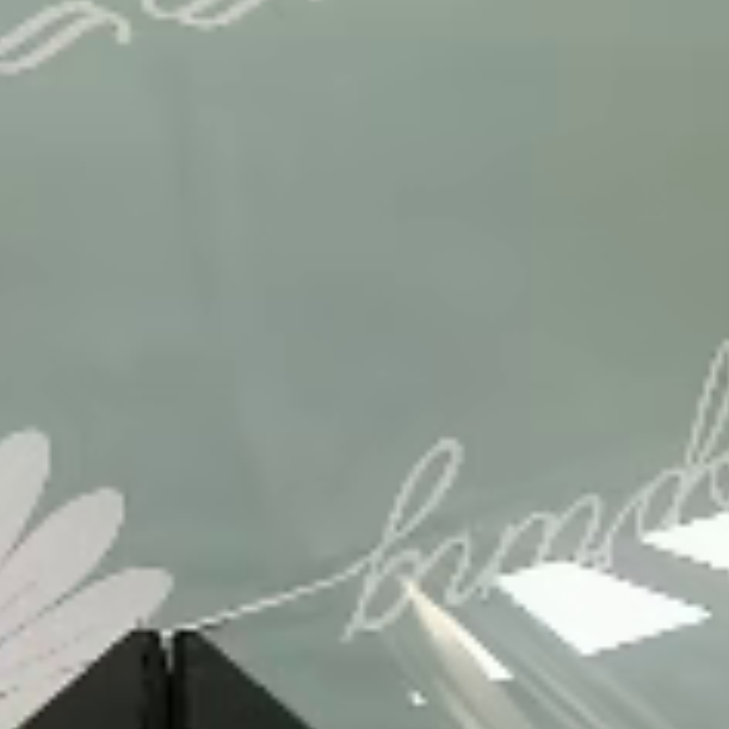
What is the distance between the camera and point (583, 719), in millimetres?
333 mm

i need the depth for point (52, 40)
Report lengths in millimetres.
251 mm

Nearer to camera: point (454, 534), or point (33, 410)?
point (33, 410)

